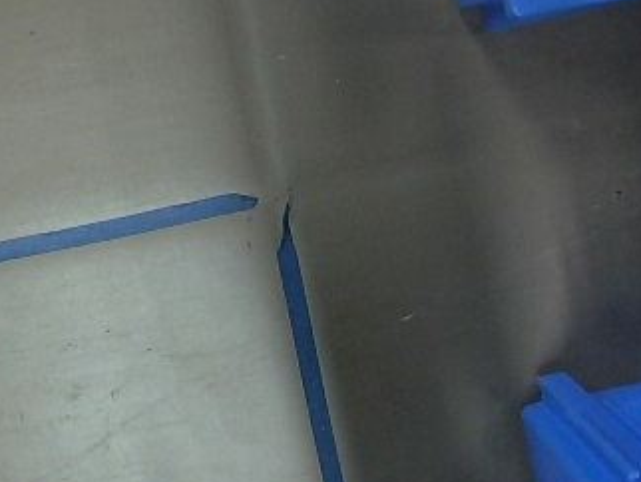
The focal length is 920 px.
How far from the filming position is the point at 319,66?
444 millimetres

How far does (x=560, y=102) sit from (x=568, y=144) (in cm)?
2.0

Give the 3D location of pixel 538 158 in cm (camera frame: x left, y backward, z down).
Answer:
(-10.4, -45.6, -4.0)

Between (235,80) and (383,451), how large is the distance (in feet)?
0.658

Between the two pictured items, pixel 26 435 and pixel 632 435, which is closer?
pixel 632 435

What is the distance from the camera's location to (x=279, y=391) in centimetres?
46.9

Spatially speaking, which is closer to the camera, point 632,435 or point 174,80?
point 632,435

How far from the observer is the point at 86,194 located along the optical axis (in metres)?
0.448

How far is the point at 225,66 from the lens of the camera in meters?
0.441

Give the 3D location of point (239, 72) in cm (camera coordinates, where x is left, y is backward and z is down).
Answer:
(3.9, -44.2, -8.1)

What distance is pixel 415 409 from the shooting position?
1.554 feet

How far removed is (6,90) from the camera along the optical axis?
437mm

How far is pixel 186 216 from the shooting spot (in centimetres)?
45.2

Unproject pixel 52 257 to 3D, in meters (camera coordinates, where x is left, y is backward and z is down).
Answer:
(0.134, -0.452, 0.009)

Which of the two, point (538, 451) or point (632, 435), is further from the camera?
point (538, 451)

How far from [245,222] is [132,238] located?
0.188ft

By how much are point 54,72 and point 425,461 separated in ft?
0.881

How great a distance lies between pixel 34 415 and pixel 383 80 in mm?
244

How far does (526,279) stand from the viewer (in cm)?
46.6

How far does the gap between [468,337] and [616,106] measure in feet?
0.428

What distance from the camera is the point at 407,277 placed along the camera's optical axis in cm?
46.3
